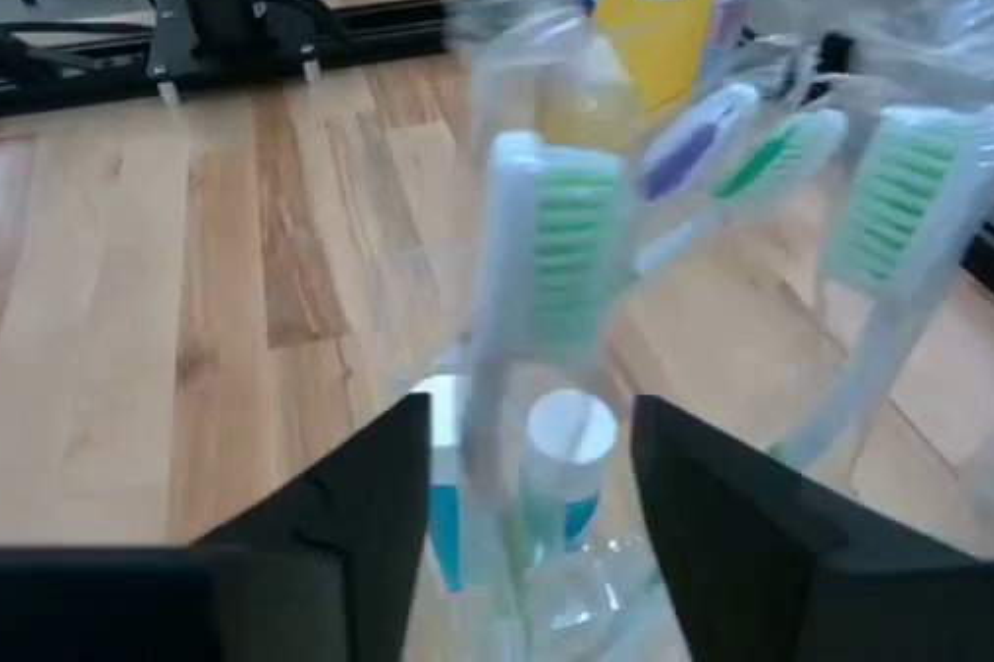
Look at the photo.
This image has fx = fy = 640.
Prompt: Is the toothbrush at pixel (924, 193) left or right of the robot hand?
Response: right

